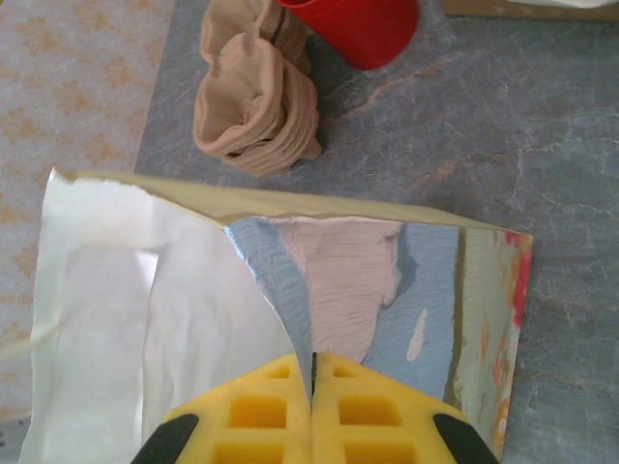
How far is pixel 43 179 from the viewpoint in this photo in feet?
2.085

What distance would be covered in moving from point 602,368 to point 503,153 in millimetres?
171

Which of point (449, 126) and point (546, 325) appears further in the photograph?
point (449, 126)

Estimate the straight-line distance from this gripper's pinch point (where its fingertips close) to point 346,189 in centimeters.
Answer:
31.3

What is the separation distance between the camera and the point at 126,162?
736 millimetres

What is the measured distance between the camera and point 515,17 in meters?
0.316

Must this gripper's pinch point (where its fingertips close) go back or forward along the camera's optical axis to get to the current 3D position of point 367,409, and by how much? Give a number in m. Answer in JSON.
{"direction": "back", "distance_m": 0.022}

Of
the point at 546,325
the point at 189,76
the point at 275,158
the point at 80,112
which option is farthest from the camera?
the point at 80,112

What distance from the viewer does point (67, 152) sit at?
25.72 inches

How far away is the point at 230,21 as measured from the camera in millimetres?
431

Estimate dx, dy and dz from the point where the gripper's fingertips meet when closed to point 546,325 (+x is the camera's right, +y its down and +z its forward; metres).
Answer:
(0.172, 0.036, 0.183)

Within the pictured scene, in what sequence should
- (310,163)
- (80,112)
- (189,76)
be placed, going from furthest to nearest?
(80,112), (189,76), (310,163)

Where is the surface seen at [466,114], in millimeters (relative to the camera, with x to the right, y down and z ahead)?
(135, -101, 331)

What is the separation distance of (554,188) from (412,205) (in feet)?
0.347

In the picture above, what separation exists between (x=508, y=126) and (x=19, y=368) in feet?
2.775

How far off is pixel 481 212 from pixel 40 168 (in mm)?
682

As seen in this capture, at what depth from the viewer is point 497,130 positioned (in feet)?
1.030

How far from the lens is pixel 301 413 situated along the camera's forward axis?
6.4 centimetres

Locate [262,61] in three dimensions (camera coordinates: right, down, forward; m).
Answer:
(-0.048, -0.157, 0.353)

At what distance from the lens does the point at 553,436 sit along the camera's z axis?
0.871 feet

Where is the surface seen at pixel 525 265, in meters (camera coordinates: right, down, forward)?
(0.154, 0.026, 0.272)

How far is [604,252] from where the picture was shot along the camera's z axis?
10.29 inches

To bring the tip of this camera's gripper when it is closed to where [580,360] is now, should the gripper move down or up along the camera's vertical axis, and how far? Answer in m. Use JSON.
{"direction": "down", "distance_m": 0.057}

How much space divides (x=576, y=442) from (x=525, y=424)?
0.101 feet

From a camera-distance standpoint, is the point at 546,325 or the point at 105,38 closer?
the point at 546,325

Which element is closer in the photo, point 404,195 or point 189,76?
point 404,195

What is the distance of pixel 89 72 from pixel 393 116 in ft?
1.869
